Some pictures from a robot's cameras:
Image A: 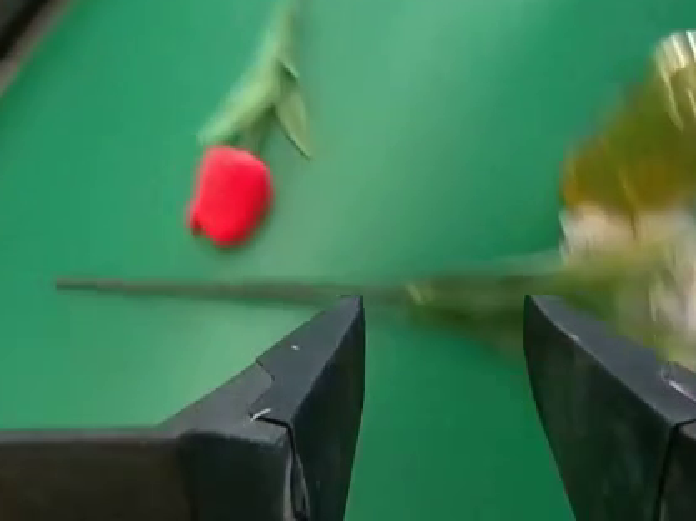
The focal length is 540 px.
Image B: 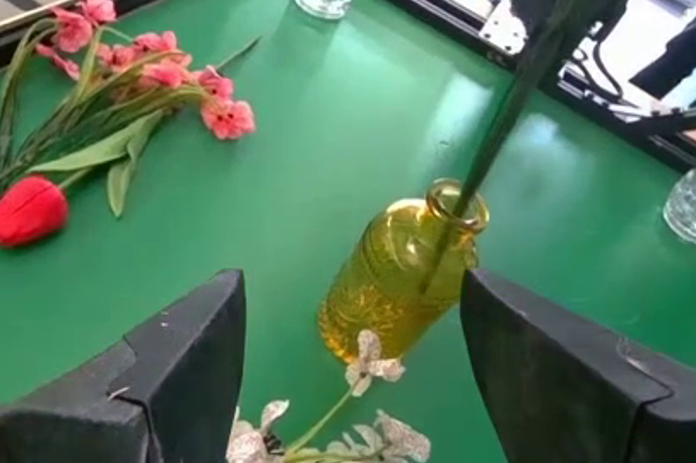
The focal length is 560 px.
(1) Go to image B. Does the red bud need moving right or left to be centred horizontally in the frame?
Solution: right
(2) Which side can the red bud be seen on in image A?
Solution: left
